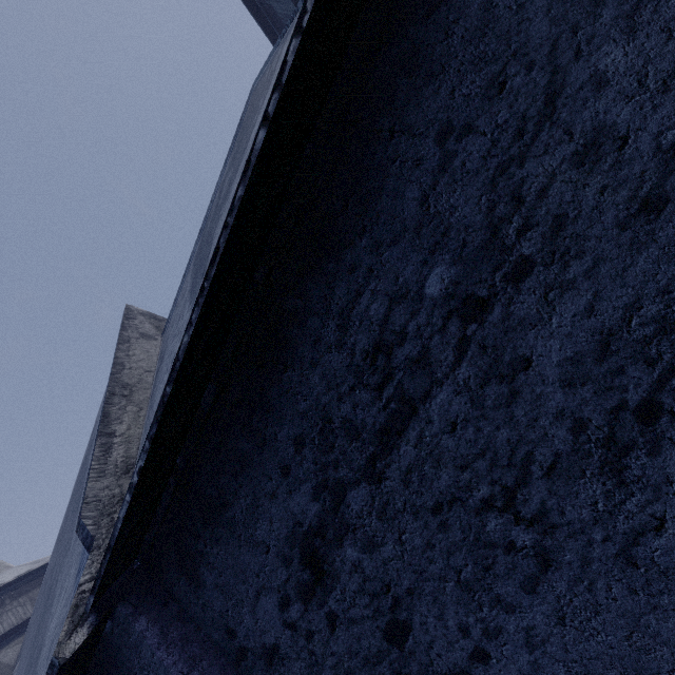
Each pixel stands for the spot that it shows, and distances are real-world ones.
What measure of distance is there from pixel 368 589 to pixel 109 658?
2546 millimetres

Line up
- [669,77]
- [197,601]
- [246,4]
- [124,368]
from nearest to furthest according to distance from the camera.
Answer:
[669,77] → [197,601] → [124,368] → [246,4]

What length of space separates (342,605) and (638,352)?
2.52 metres

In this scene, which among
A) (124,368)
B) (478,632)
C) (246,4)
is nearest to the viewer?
(478,632)

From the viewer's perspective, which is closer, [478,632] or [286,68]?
[286,68]

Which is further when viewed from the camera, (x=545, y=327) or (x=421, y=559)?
(x=421, y=559)

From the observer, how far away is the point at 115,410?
5117mm

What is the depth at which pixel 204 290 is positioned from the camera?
6.95ft

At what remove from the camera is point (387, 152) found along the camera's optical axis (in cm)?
224

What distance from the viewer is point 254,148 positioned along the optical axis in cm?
191

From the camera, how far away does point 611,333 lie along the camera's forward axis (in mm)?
1799

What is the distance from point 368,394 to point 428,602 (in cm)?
140

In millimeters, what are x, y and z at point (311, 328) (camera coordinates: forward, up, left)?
(2496, 66, 191)

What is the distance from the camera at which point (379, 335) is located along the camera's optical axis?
2.30 meters

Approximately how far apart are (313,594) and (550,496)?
184cm

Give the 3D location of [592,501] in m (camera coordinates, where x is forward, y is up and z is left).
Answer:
(1.85, -0.90, -1.40)

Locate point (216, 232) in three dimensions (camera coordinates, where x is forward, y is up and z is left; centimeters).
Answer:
(441, 137, 158)

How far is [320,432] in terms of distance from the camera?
2492mm

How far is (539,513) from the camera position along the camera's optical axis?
76.8 inches

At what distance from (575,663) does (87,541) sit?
13.5ft

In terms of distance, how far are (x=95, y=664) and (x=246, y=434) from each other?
2632 mm

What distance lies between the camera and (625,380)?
1779mm

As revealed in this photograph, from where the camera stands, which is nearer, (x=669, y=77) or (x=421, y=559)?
(x=669, y=77)
